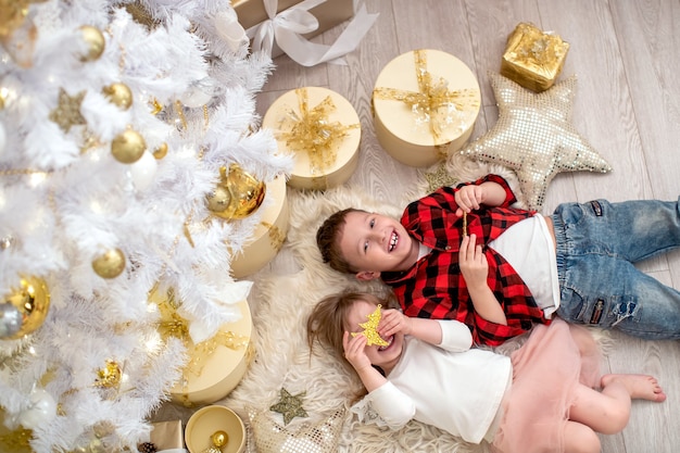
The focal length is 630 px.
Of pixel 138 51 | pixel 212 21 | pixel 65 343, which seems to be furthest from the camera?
pixel 212 21

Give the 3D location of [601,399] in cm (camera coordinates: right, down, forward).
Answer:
(66, 44, 159)

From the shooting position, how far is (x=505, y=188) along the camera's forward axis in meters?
1.76

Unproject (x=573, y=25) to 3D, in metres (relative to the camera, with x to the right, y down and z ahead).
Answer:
(0.74, -0.64, 2.01)

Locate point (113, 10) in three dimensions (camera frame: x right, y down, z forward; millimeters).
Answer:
(-437, -417, 1212)

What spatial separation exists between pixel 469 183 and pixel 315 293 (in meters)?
0.55

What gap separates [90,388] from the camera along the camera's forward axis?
4.12 feet

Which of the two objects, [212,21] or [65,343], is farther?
[212,21]

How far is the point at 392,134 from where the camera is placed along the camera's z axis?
1.77m

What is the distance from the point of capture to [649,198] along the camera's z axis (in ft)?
6.04

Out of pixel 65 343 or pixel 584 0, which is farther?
pixel 584 0

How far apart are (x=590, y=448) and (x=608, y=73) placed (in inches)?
44.4

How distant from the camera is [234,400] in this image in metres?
1.74

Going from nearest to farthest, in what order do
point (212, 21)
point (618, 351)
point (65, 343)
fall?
point (65, 343) → point (212, 21) → point (618, 351)

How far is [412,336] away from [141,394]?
0.69 m

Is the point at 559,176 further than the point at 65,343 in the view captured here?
Yes

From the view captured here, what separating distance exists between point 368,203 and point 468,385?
1.95ft

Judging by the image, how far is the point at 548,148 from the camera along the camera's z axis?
182cm

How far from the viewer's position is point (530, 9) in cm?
204

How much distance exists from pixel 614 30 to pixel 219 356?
156 centimetres

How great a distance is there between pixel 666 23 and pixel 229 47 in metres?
1.39

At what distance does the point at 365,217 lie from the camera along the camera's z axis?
1.67 m

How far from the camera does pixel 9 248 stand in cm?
96
